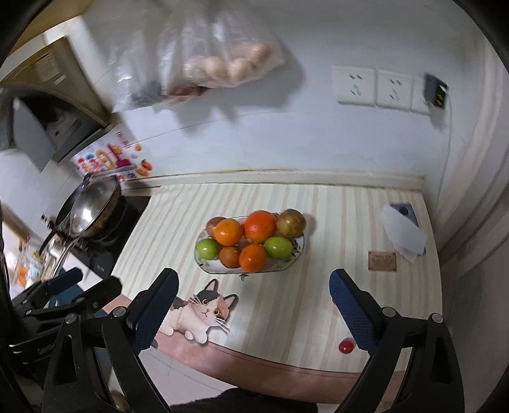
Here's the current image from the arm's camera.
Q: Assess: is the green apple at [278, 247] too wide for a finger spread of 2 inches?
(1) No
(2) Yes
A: 2
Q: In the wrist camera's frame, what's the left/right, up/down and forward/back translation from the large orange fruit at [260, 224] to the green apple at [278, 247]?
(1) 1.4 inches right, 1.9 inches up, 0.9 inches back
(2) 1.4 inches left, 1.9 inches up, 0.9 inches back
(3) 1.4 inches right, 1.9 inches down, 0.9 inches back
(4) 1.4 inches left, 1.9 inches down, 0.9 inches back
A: 3
